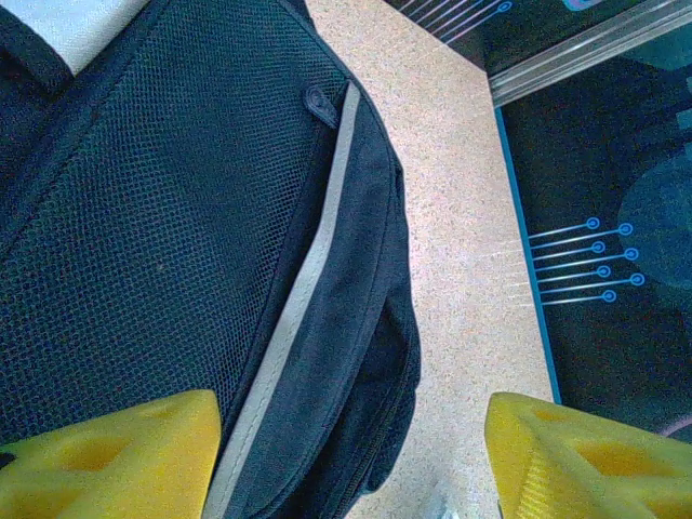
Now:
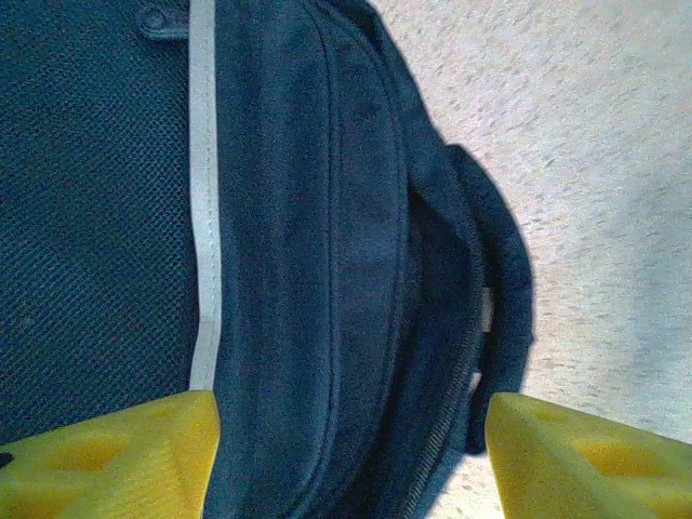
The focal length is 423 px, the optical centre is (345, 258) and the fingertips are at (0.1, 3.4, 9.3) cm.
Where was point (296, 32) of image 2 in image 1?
[377, 161]
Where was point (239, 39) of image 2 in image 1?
[355, 146]
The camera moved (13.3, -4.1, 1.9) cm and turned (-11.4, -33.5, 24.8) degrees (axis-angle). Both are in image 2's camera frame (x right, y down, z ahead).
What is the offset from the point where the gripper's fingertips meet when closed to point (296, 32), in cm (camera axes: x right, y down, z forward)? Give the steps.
Same point in image 1: (377, 161)
Lens distortion: small
Corrected for the turn = (377, 161) rotated by (11.4, 33.5, -24.8) degrees = (591, -37)
Parallax in x = 591 - 296 = 295 px
Pixels from centre = 591 - 345 = 246 px
Depth = (focal length · move right - pixels from centre · move ahead) / parallax = (423 · 13.3 - 246 · 1.9) / 295 = (5625.9 - 467.4) / 295 = 5158.5 / 295 = 17.5 cm
Right of the camera ≈ -2.1 cm
Down from the camera ≈ -9.5 cm
From the fingertips = (right, down, depth) - fingertips = (-2.1, -9.5, 17.5) - (0.1, 3.4, 9.3) = (-2.2, -12.9, 8.2) cm
Is that point where the fingertips would close? no
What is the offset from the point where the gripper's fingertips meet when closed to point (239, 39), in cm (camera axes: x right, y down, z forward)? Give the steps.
Same point in image 1: (355, 146)
Lens distortion: small
Corrected for the turn = (355, 146) rotated by (11.4, 33.5, -24.8) degrees = (553, -34)
Parallax in x = 553 - 239 = 314 px
Pixels from centre = 553 - 345 = 208 px
Depth = (focal length · move right - pixels from centre · move ahead) / parallax = (423 · 13.3 - 208 · 1.9) / 314 = (5625.9 - 395.2) / 314 = 5230.7 / 314 = 16.7 cm
Right of the camera ≈ -4.3 cm
Down from the camera ≈ -8.8 cm
From the fingertips = (right, down, depth) - fingertips = (-4.3, -8.8, 16.7) - (0.1, 3.4, 9.3) = (-4.4, -12.2, 7.4) cm
Is that point where the fingertips would close? no
